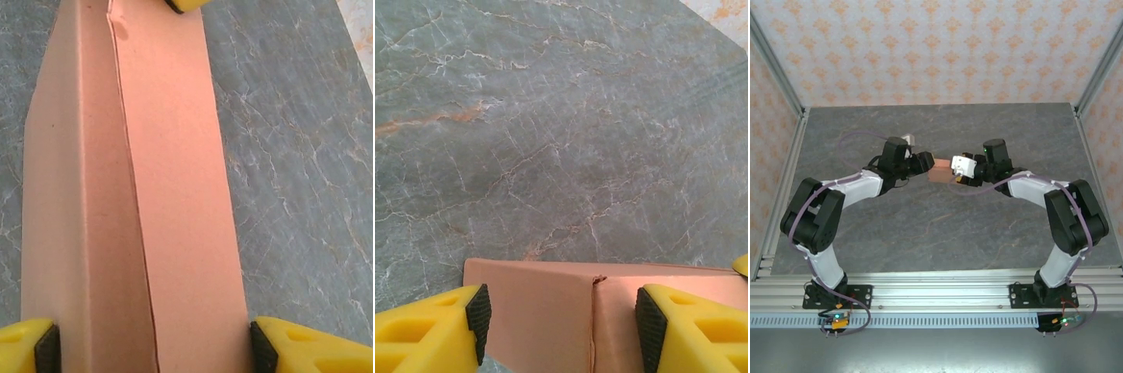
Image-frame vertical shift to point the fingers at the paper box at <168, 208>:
Up
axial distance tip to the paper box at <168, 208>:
0.5 centimetres
